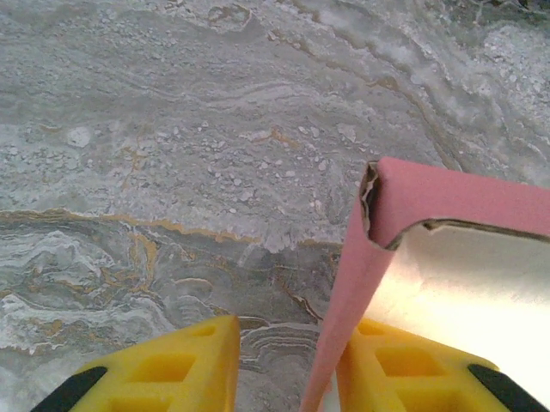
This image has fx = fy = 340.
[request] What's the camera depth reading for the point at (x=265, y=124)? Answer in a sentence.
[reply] In camera coordinates, the point at (x=265, y=124) has a depth of 161 millimetres.
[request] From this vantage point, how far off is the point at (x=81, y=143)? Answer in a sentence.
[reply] The distance from the camera to the point at (x=81, y=143) is 155 millimetres.
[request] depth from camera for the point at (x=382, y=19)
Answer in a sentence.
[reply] Looking through the camera, the point at (x=382, y=19) is about 174 millimetres away.
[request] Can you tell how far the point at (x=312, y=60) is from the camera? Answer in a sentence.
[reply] The range from the camera to the point at (x=312, y=60) is 168 millimetres.
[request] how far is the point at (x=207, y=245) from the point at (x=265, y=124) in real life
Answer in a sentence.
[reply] From the point at (x=265, y=124) to the point at (x=207, y=245) it is 63 millimetres.
